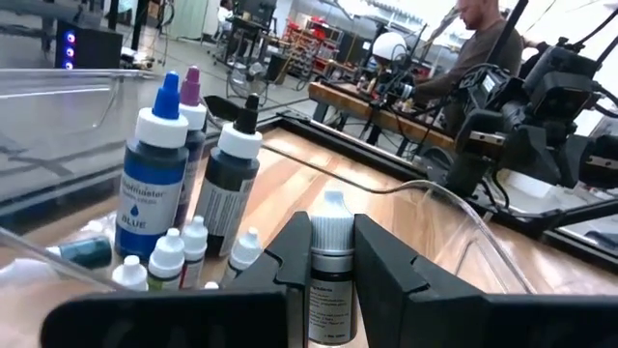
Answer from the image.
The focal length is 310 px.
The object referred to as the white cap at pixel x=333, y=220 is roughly 2.1cm long.
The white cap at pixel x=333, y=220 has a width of 1.3cm.
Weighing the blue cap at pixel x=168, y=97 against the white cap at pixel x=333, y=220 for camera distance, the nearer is the white cap.
